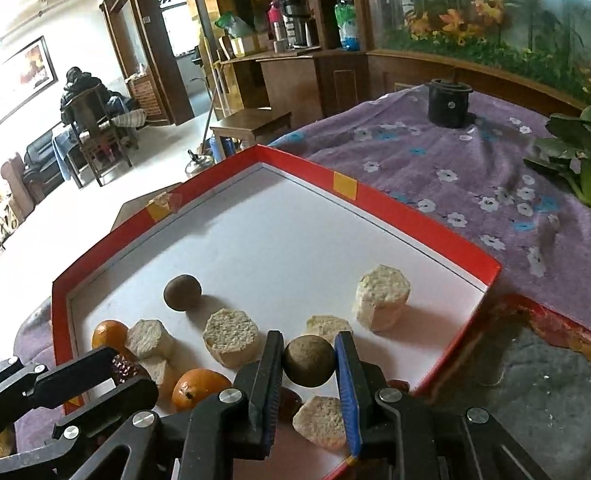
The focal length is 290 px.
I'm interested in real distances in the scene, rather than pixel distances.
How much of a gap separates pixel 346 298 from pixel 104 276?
22.2cm

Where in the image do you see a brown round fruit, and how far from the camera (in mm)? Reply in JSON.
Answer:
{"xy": [182, 292], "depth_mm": 174}

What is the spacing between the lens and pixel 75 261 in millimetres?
218

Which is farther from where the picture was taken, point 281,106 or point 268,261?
point 281,106

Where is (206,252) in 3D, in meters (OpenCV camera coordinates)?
(-0.072, 0.010, 0.226)

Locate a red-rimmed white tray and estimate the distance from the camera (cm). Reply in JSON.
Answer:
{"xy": [345, 186], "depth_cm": 22.9}

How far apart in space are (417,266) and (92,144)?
3052 millimetres

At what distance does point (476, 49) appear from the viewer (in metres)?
0.797

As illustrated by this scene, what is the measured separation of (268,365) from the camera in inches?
3.62

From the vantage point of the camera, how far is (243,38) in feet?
4.813

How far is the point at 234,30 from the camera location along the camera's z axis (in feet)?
4.698

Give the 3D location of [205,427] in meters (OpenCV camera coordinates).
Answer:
(-0.024, 0.049, 0.061)

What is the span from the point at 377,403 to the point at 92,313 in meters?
0.242

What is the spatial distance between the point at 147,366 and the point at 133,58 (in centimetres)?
488.6

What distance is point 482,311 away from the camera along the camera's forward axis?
13.8 cm

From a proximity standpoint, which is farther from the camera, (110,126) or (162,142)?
(162,142)

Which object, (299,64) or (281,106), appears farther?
(281,106)

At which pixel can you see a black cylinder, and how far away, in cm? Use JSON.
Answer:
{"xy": [448, 104], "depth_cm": 32.4}

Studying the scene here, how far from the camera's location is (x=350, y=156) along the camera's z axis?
1.009 feet

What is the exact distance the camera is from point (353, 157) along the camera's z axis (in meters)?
0.306
